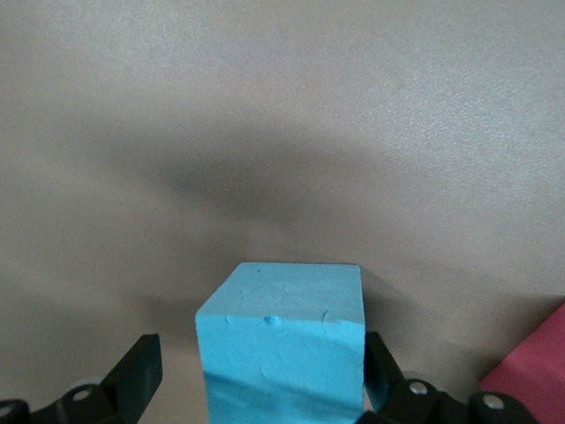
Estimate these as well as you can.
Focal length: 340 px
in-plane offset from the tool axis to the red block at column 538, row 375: right 4.4 inches; down 0.1 inches
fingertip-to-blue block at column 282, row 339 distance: 2.1 inches
